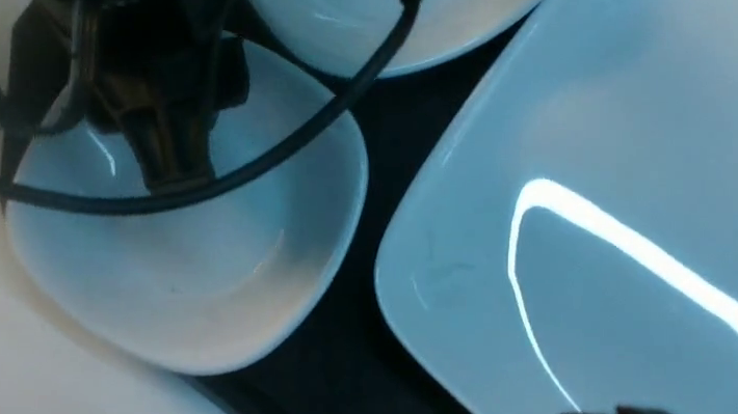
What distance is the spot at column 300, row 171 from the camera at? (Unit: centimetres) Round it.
37 cm

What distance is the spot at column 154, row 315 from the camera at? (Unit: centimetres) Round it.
36 cm

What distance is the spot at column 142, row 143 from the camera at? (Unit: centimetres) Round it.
30 cm

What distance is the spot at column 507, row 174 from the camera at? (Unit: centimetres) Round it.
36 cm

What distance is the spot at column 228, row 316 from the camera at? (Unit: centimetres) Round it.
36 cm

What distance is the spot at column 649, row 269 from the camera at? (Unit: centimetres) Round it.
35 cm

